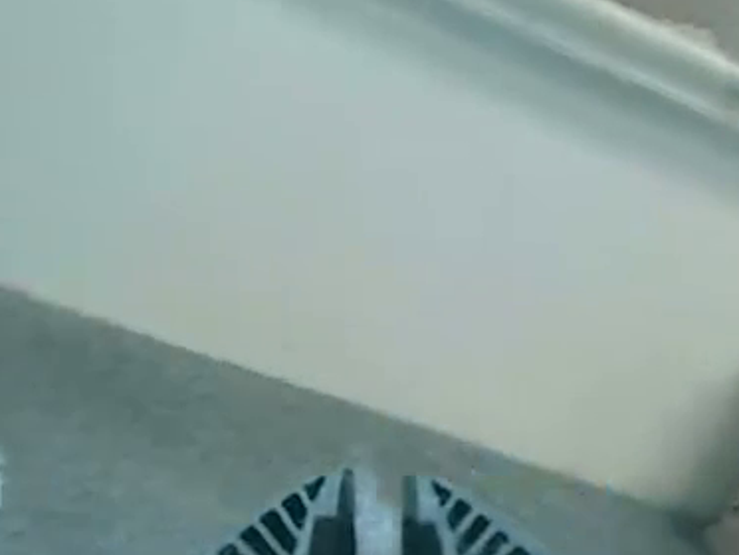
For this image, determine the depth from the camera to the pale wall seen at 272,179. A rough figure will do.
approximately 51 cm
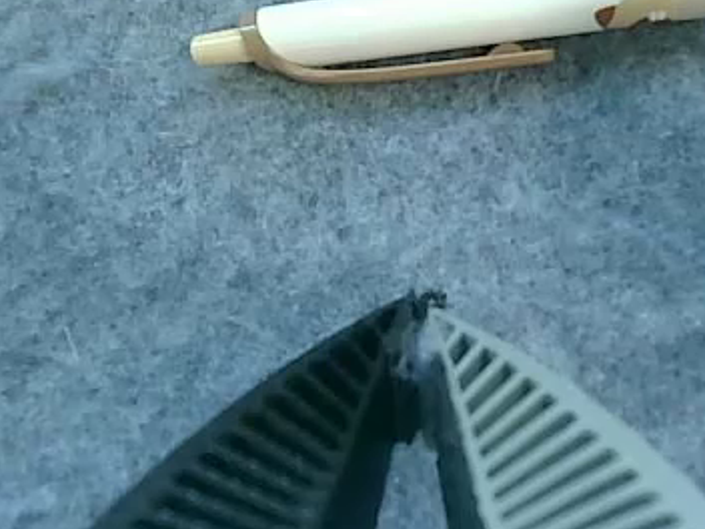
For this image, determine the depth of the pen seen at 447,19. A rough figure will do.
approximately 13 cm
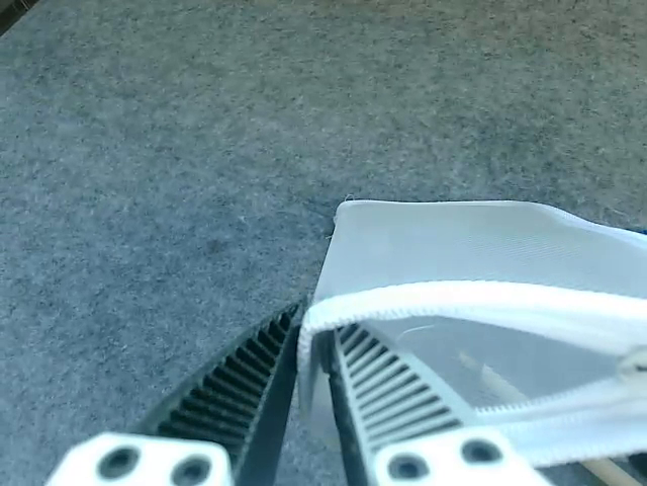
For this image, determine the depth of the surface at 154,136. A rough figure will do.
approximately 36 cm
